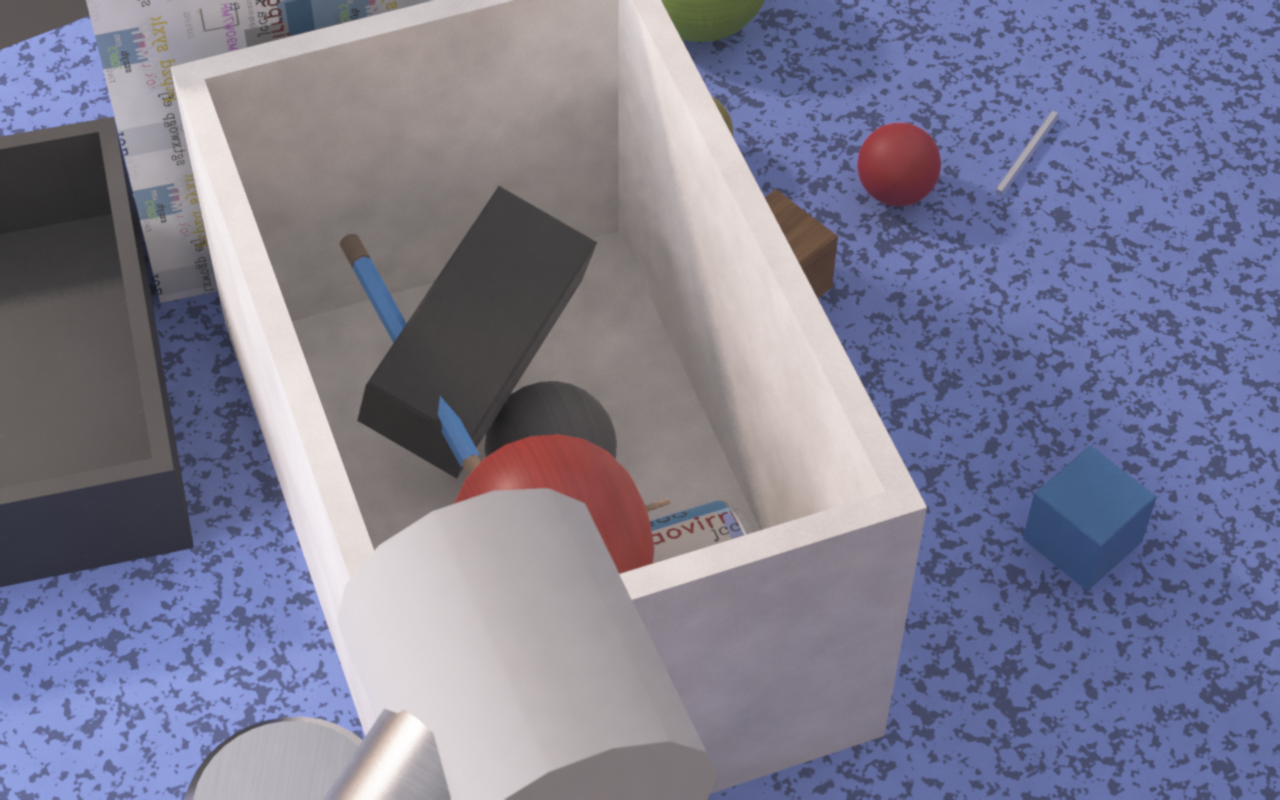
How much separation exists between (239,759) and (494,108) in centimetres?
32.6

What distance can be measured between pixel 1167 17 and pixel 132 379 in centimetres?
55.2

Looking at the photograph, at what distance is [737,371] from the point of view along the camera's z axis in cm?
101.2

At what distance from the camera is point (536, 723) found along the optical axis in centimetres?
53.4

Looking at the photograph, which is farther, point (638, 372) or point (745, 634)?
point (638, 372)

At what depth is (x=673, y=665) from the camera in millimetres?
883

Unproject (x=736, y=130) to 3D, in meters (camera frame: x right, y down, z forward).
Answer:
(0.047, -0.132, 1.192)

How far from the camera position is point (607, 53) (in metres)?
1.05

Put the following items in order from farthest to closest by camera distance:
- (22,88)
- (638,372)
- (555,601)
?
(22,88) > (638,372) > (555,601)

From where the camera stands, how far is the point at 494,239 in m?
1.02

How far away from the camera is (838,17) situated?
1238 mm

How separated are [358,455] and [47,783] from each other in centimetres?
19.7

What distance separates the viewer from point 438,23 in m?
1.00

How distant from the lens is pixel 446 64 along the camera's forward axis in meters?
1.02

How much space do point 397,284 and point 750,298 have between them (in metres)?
0.23

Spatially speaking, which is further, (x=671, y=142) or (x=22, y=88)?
(x=22, y=88)

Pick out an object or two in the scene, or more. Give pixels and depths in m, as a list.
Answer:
- block [1088, 517]: 1.016 m

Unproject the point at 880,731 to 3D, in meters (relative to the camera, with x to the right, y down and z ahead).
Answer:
(0.098, 0.136, 0.991)
